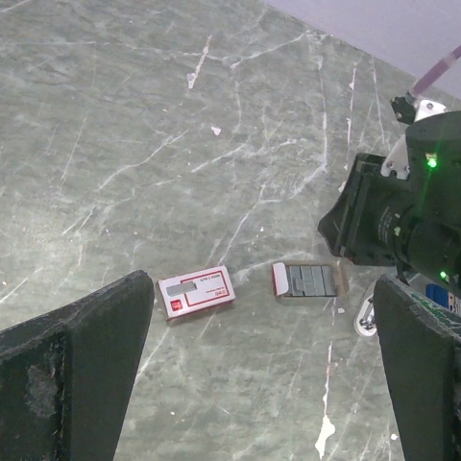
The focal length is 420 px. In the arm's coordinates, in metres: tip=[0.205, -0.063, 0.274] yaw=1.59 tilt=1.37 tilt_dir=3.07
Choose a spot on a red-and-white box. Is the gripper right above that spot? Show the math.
Red-and-white box: at (199, 290)
Spot straight below the gripper: (149, 375)
Offset right in the image ≈ 0.034 m
Offset up in the image ≈ 0.078 m
Image right, in the arm's axes = (cos(yaw), sin(yaw)) = (cos(1.59), sin(1.59)) = (-0.019, 1.000)
Image up, in the arm's axes = (-sin(yaw), cos(yaw)) = (-1.000, -0.019)
Move = offset right × image right + offset up × image up = 0.034 × (-0.019, 1.000) + 0.078 × (-1.000, -0.019) = (-0.079, 0.033) m
New position = tip + move = (0.205, -0.063) + (-0.079, 0.033) = (0.126, -0.030) m
Distance to move = √((-0.079)² + 0.033²) = 0.086 m
Lined up (within 0.02 m)? 0.086 ≥ 0.02, so no
